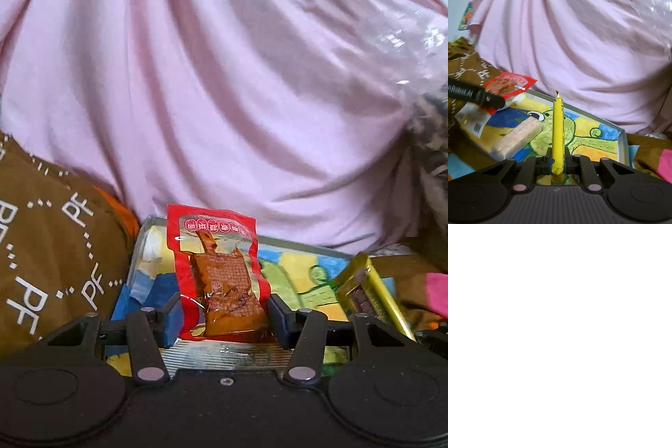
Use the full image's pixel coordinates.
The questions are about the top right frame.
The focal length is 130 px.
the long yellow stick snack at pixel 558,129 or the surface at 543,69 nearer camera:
the long yellow stick snack at pixel 558,129
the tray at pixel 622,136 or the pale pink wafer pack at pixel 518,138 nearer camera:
the pale pink wafer pack
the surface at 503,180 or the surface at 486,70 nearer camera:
the surface at 503,180
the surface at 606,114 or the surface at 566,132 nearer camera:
the surface at 566,132
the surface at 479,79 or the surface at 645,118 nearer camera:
the surface at 479,79
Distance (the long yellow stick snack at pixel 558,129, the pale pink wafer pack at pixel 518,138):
139 mm
